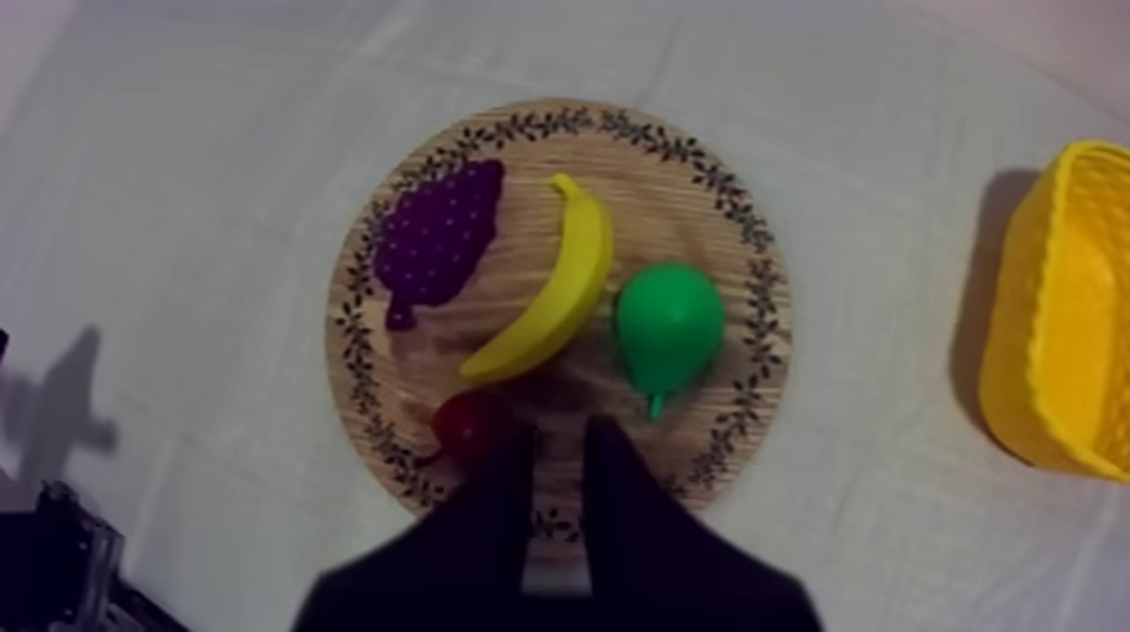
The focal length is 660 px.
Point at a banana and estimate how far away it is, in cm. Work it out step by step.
Pixel: (527, 343)
Edges: (507, 378), (595, 198)
Span in pixels = √((595 - 507)² + (378 - 198)²) = 200 px
Physical span ≈ 12.4 cm
Distance from the camera = focal length × physical span / span in pixels = 660 × 12.4 / 200 = 40.9 cm
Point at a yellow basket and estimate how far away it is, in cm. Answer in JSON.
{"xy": [1056, 350], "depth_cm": 39.9}
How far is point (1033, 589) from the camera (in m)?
0.366
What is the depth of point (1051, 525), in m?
0.375
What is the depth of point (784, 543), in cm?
38.5
